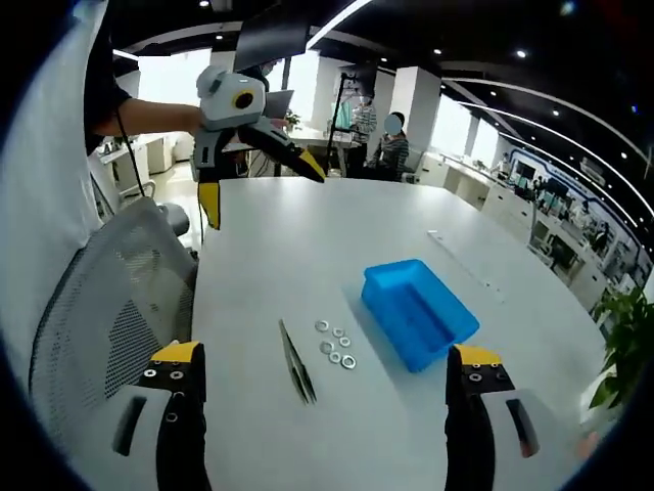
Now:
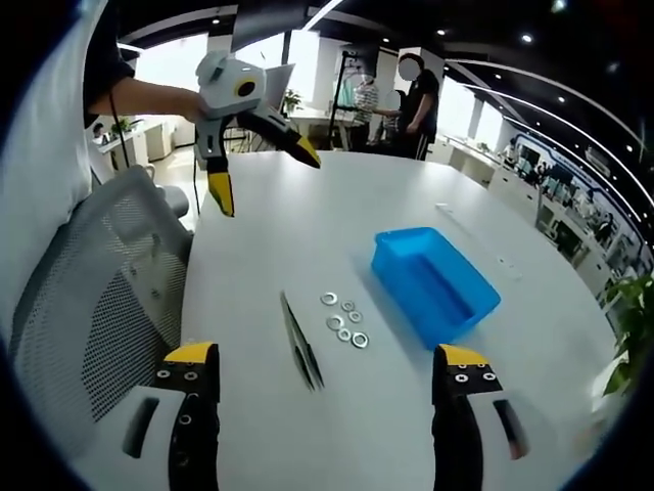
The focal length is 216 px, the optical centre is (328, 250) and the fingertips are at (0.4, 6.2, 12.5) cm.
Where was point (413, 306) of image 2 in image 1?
[397, 333]
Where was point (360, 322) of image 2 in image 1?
[349, 347]
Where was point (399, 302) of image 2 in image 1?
[384, 329]
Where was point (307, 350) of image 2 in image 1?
[302, 370]
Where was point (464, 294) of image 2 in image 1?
[446, 320]
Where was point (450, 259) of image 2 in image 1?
[434, 289]
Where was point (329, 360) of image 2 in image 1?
[321, 379]
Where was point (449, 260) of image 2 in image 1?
[433, 290]
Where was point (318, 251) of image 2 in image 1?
[312, 281]
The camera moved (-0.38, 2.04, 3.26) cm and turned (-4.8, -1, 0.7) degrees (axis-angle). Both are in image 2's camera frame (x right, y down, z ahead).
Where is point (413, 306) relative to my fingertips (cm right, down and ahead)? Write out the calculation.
Match in image 1: (397, 333)
Lens distortion: small
Corrected for the turn = (397, 333) rotated by (4.8, 1, -0.7) degrees = (400, 312)
Parallax in x = 400 − 413 = -13 px
Pixels from centre = 400 − 328 = 72 px
Depth = (focal length × move right − pixels from centre × move ahead) / parallax = (216 × (-0.38) − 72 × 3.26) / (-13) = (-82.08 − 234.72) / (-13) = -316.8 / (-13) = 24.4 cm
Right of the camera ≈ 10.4 cm
Down from the camera ≈ 6.8 cm
From the fingertips = (right, down, depth) − fingertips = (10.4, 6.8, 24.4) − (0.4, 6.2, 12.5) = (10.0, 0.6, 11.9) cm
If I closed now, would that point be between the fingertips? no
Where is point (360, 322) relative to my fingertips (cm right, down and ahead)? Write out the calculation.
Match in image 1: (349, 347)
Lens distortion: small
Corrected for the turn = (349, 347) rotated by (4.8, 1, -0.7) degrees = (353, 326)
Parallax in x = 353 − 360 = -7 px, too small to triangulate
Depth by eye ≈ 23.6 cm
Right of the camera ≈ 3.6 cm
Down from the camera ≈ 8.3 cm
From the fingertips = (right, down, depth) − fingertips = (3.6, 8.3, 23.6) − (0.4, 6.2, 12.5) = (3.2, 2.1, 11.1) cm
If I closed now, would that point be between the fingertips? no
